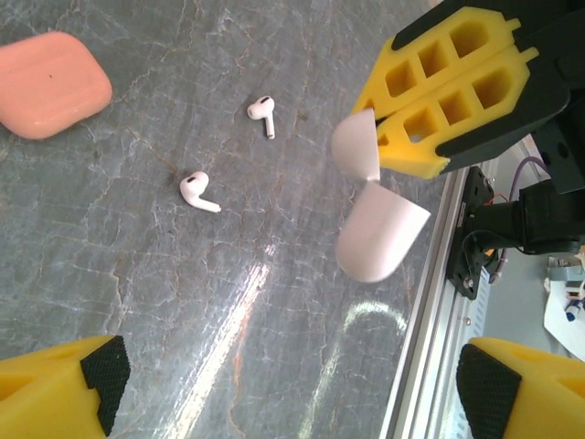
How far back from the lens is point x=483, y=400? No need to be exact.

0.08 metres, roughly.

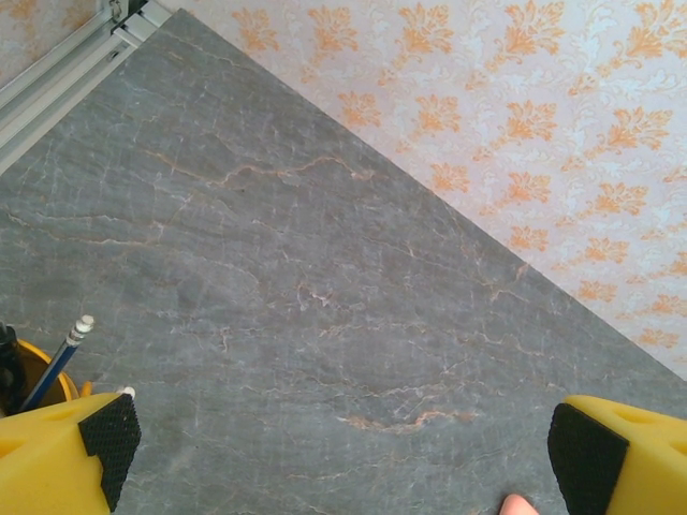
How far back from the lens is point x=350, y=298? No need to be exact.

0.46 metres, roughly.

